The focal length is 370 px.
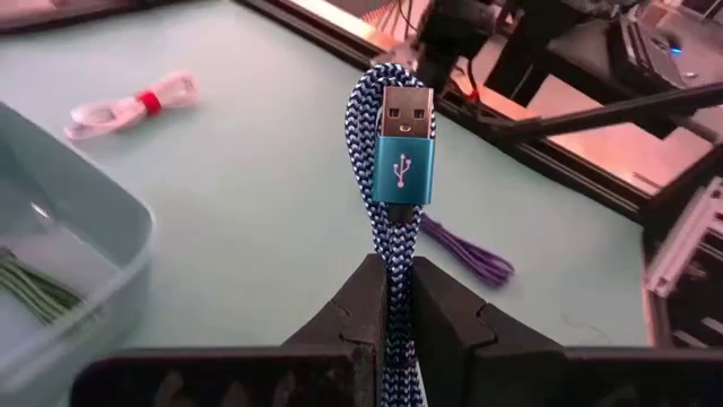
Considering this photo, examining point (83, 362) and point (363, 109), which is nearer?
point (363, 109)

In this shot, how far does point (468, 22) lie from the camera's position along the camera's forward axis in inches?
17.57

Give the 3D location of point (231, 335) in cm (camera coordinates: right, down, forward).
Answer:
(-9.4, 9.0, 25.5)

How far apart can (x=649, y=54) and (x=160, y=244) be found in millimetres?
943

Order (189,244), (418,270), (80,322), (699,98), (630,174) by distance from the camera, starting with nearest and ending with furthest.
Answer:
1. (418,270)
2. (80,322)
3. (189,244)
4. (699,98)
5. (630,174)

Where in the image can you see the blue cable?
(391,170)

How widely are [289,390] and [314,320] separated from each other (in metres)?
0.031

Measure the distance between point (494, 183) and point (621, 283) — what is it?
0.587 feet

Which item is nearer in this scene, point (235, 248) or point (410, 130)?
point (410, 130)

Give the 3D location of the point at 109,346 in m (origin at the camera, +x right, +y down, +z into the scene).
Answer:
(-0.158, 0.086, 0.224)

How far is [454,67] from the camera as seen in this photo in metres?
0.511

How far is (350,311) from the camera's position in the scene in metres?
0.070

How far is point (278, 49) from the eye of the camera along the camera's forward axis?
20.64 inches

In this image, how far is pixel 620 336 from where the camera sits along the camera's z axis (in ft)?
1.170

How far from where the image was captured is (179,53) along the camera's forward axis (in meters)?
0.450

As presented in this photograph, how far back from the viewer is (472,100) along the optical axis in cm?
53.7

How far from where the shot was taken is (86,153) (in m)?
0.317

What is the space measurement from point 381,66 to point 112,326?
21.5cm
